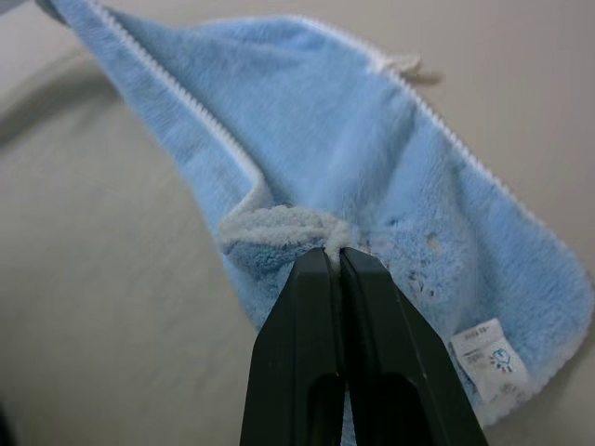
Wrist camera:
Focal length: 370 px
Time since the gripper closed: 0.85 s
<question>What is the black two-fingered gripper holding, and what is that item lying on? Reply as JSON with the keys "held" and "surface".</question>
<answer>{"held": "blue cloth", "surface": "pale tabletop"}</answer>
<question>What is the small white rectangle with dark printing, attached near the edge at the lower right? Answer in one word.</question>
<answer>label</answer>
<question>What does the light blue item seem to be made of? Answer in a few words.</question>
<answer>soft, fluffy terry fabric</answer>
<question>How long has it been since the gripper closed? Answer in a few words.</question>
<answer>0.85 s</answer>
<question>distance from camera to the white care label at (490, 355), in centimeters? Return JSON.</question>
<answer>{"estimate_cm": 11.8}</answer>
